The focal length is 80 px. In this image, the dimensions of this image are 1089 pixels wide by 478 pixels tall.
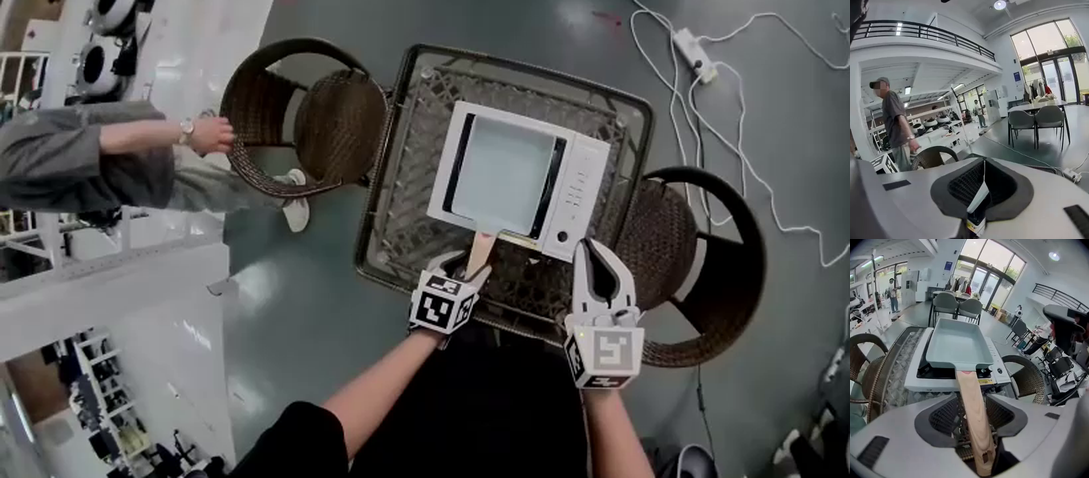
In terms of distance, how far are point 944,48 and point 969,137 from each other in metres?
2.65

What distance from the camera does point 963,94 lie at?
6.03m

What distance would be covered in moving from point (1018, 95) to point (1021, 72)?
1241mm

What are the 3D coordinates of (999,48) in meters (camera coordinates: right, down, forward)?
(1.577, -4.158, 3.714)

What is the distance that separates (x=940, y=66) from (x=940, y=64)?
11.9 cm

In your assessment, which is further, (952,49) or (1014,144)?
(952,49)

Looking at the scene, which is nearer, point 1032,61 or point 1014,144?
point 1014,144

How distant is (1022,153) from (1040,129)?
1.13 meters

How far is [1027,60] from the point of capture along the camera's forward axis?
304.2 centimetres

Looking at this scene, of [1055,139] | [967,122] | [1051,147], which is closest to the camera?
[1051,147]

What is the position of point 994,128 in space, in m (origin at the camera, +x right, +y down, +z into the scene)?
(0.981, 0.365, 3.155)

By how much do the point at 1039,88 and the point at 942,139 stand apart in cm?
439.1

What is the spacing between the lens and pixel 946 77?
382.0 centimetres

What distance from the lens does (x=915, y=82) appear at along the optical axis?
2839 mm

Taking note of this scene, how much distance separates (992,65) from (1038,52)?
2533mm

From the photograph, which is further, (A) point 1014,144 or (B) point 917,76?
(B) point 917,76

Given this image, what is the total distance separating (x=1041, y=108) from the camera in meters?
0.92

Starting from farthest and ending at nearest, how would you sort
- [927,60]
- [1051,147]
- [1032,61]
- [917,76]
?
1. [1032,61]
2. [917,76]
3. [927,60]
4. [1051,147]

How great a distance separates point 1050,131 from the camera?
140.0cm

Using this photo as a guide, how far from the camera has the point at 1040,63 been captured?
8.655 feet

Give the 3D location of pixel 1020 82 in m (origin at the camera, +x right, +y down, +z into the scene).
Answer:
(2.562, -1.913, 3.528)

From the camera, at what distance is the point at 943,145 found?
191.7cm

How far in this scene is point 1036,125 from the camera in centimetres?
116.0
